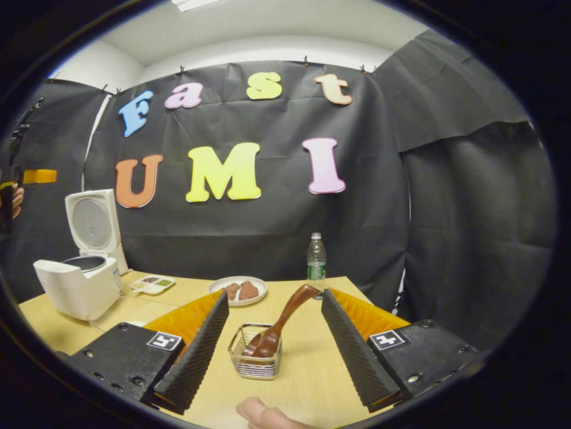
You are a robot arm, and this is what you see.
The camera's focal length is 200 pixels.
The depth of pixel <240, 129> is 85.3cm.
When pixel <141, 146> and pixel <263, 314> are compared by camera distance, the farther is pixel <141, 146>.
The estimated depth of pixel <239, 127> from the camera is 85.2cm.
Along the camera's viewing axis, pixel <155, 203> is 78.2cm out.
